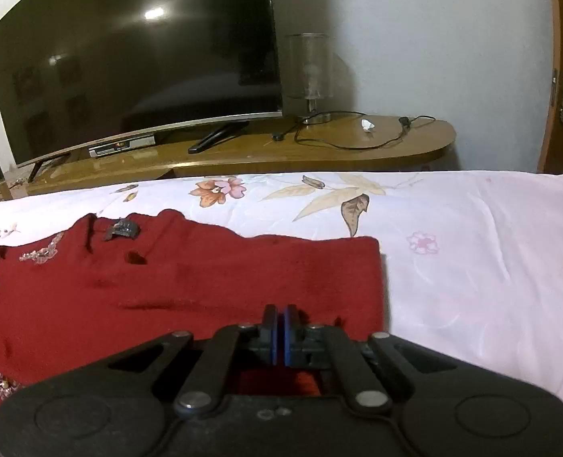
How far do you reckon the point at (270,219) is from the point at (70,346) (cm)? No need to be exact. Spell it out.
Nineteen centimetres.
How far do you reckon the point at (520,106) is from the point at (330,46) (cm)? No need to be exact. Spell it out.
Seventy-four centimetres.
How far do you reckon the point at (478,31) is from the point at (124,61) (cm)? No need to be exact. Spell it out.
One hundred eleven centimetres.
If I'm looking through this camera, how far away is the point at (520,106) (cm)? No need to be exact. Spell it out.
Seventy-seven centimetres.
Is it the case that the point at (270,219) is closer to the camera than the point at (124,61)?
Yes.
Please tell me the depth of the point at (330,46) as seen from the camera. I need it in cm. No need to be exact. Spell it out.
Seventy-three centimetres.
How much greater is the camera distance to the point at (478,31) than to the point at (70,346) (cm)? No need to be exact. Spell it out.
Fifty-two centimetres.
